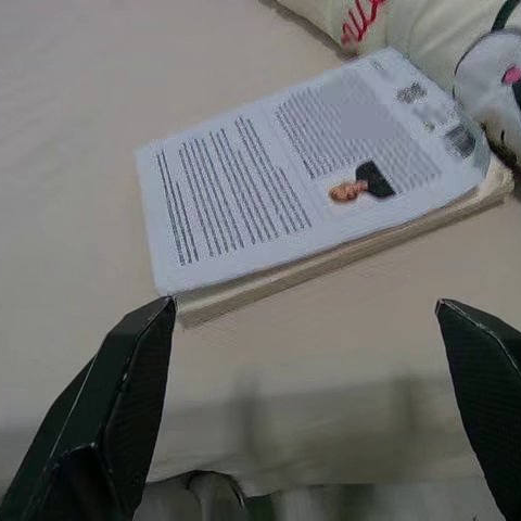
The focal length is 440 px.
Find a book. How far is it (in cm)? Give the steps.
Position in the image: (320, 174)
Endpoints: (148, 243), (465, 116)
Size in the image = √((465 − 148)² + (243 − 116)²) = 341 px
Real size ≈ 20.3 cm
Depth = focal length × real size ÷ size in the image = 440 × 20.3 ÷ 341 = 26.2 cm
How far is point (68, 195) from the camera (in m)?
0.33
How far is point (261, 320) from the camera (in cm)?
24.4
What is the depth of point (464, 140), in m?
0.26
